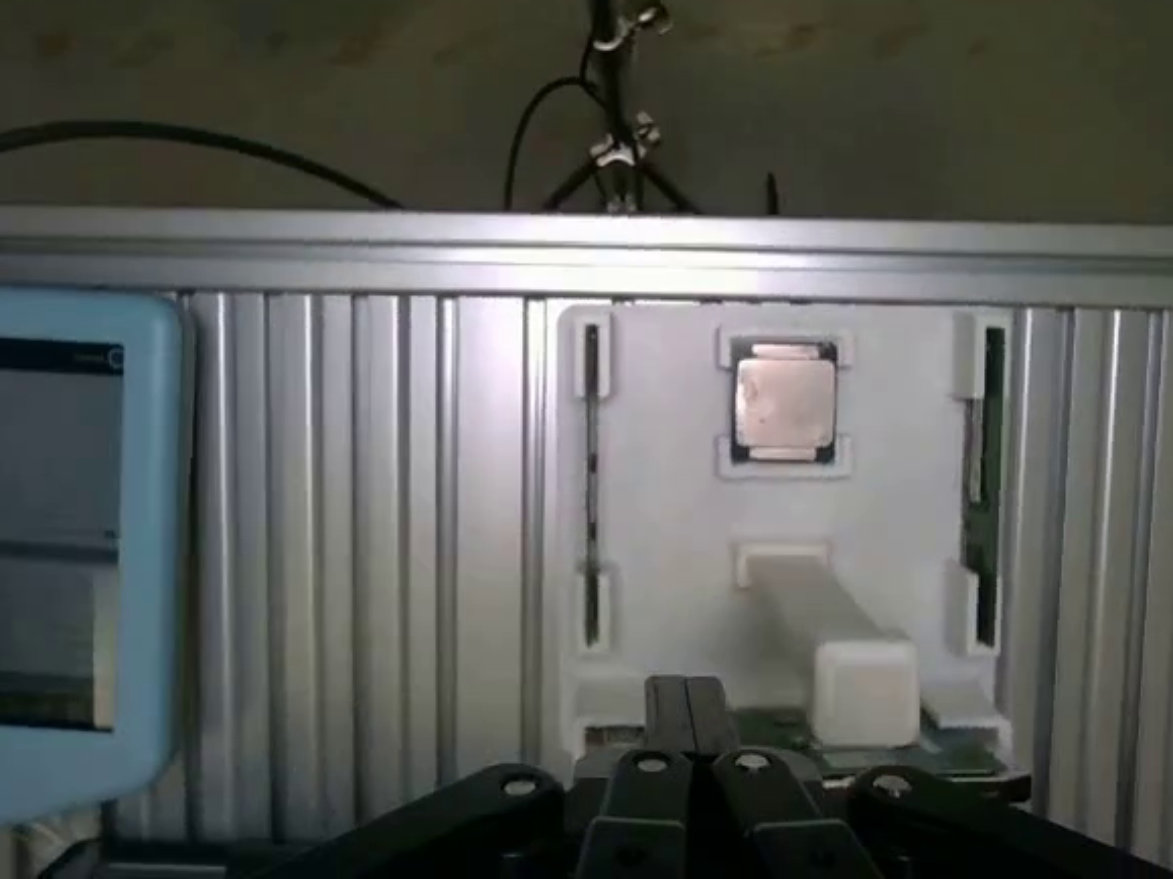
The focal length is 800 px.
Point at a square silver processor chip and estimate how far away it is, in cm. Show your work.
Location: (783, 412)
Opposite edges: (783, 459), (786, 342)
Span in pixels = √((786 - 783)² + (459 - 342)²) = 117 px
Real span ≈ 5.0 cm
Depth = focal length × real span / span in pixels = 800 × 5.0 / 117 = 34.2 cm
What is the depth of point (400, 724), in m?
0.367
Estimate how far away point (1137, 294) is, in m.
0.355
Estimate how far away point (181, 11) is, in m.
1.216
